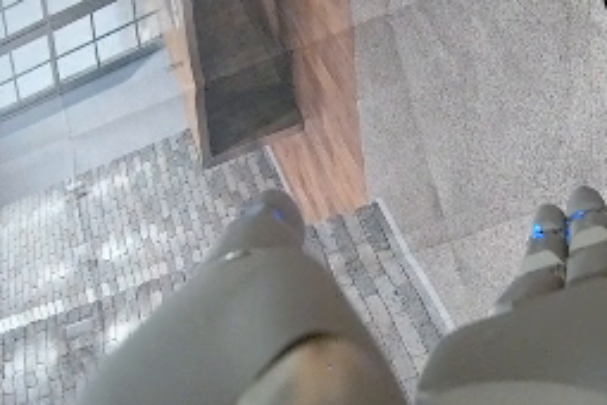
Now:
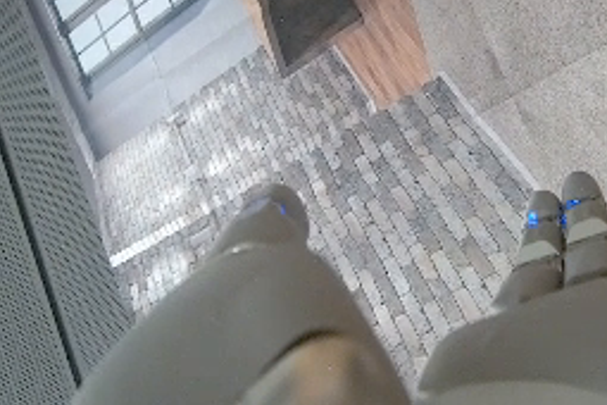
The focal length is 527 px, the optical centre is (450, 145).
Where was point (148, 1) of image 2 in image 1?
[72, 53]
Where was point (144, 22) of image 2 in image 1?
[63, 75]
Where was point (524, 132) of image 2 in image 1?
[457, 283]
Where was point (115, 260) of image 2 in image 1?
out of view
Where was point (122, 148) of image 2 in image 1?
[9, 208]
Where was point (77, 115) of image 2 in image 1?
out of view
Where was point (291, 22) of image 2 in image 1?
[226, 111]
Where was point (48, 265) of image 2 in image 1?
out of view
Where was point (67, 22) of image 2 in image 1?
out of view
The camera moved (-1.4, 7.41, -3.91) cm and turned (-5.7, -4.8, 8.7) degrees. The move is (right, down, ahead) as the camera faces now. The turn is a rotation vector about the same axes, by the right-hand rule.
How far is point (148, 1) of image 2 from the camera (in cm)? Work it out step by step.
Same point in image 1: (72, 53)
Lens distortion: small, but non-square pixels can throw off triangulation
Depth by eye ≈ 68.5 cm
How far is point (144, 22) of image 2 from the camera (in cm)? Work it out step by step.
Same point in image 1: (63, 75)
Lens distortion: small, but non-square pixels can throw off triangulation
Depth by eye ≈ 68.8 cm
